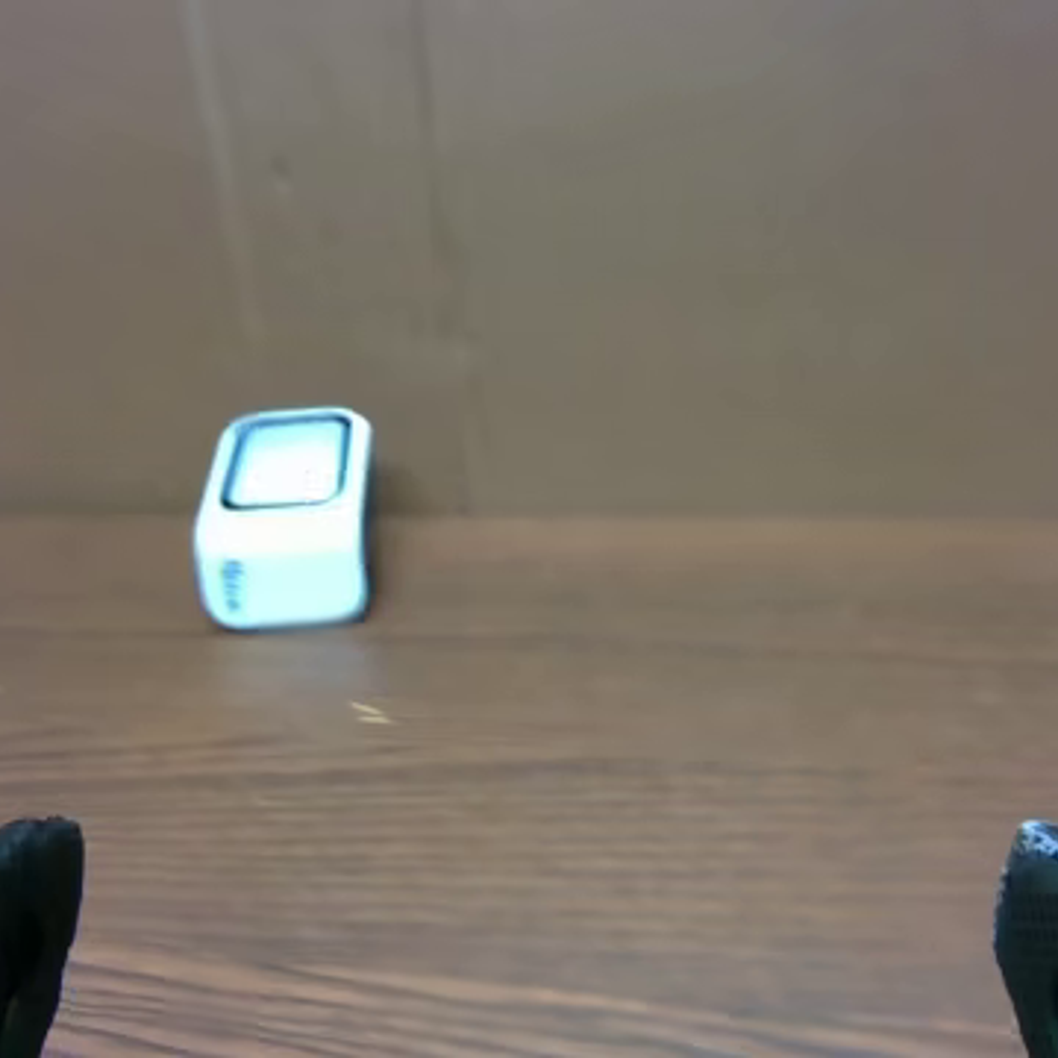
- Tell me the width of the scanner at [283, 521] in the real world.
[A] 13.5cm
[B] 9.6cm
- B
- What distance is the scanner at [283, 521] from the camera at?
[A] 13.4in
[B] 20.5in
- B
